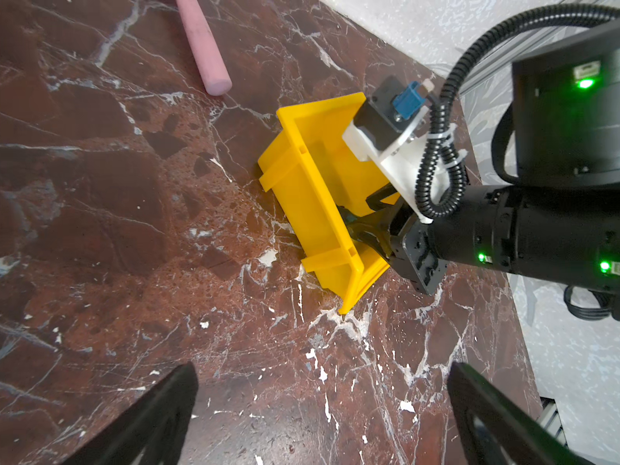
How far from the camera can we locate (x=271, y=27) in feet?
1.100

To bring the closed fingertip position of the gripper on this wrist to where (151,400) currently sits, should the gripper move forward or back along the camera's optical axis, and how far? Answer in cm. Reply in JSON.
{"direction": "back", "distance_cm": 1.9}

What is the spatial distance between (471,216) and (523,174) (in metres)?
0.043

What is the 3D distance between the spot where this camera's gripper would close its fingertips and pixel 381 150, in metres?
0.145

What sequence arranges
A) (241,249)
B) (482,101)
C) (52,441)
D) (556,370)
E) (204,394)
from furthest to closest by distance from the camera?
(482,101), (556,370), (241,249), (204,394), (52,441)

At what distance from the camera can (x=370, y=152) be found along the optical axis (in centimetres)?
18.9

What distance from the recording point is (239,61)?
296mm

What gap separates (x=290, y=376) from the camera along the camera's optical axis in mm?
246

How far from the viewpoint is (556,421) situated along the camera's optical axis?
0.545 metres

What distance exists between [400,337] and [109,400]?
0.972ft

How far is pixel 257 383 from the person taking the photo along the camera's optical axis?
22.8cm

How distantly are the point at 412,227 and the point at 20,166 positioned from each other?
0.271 m

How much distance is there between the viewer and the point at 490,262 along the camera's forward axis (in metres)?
0.178

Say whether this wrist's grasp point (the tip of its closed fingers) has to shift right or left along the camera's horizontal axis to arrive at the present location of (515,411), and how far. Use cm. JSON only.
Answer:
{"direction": "right", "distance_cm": 5.0}

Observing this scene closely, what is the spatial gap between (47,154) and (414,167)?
10.15 inches

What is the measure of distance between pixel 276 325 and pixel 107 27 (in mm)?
284

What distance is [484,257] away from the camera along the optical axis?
0.592ft

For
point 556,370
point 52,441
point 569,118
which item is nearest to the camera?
point 569,118

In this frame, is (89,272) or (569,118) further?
(89,272)

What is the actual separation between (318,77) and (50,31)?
0.267 meters

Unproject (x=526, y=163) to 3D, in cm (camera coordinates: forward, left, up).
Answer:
(14.1, -12.3, 3.6)

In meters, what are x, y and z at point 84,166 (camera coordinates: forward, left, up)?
(0.199, 0.165, 0.045)

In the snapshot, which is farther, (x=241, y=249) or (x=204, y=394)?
(x=241, y=249)

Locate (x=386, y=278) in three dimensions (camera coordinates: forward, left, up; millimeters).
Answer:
(345, -103, -58)

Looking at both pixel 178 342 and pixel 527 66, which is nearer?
pixel 527 66

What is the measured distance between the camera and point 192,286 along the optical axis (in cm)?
21.9

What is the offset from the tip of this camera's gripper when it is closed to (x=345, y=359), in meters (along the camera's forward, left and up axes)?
(0.187, -0.035, -0.079)
